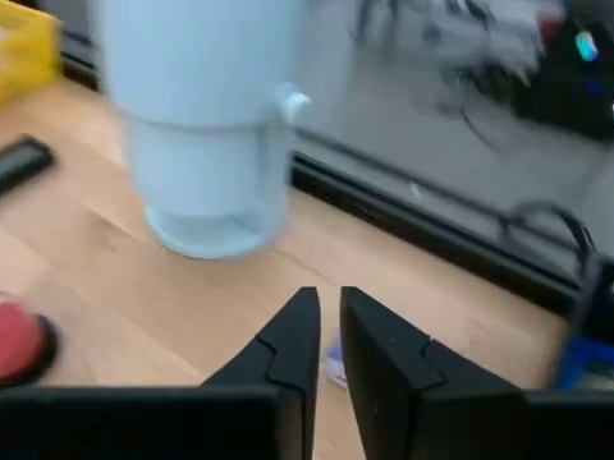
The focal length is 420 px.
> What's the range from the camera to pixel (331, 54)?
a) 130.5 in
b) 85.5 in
b
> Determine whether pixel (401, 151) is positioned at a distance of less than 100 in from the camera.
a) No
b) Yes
b
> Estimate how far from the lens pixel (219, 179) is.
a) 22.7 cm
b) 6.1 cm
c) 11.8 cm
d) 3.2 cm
a
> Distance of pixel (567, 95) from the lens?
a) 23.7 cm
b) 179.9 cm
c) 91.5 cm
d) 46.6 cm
b
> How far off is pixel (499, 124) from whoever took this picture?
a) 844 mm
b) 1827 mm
b
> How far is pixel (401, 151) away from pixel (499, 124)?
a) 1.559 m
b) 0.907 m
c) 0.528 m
c
